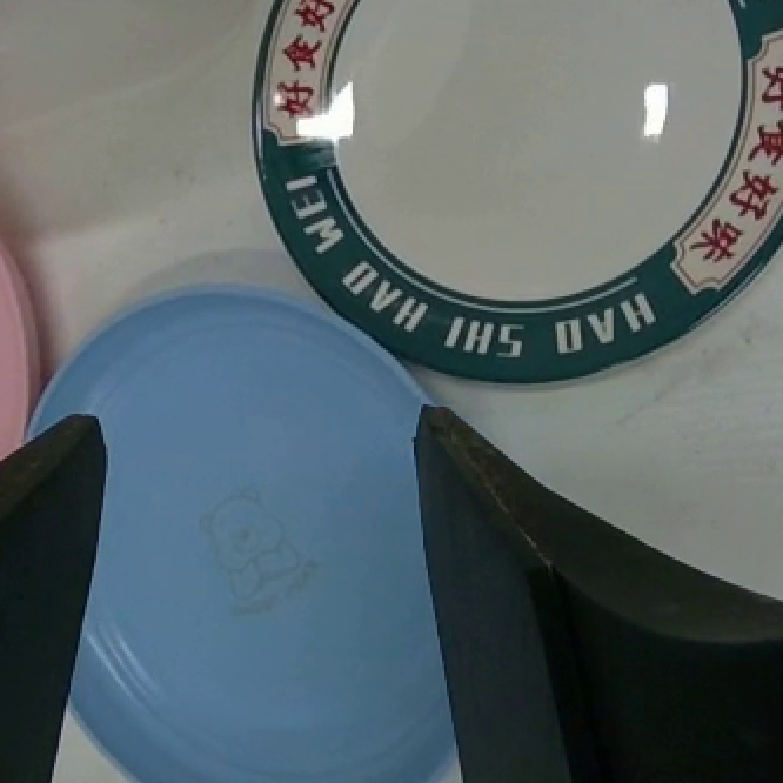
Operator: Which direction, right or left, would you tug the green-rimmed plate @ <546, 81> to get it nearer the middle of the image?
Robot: left
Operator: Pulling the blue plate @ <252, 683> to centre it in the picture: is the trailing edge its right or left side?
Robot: left
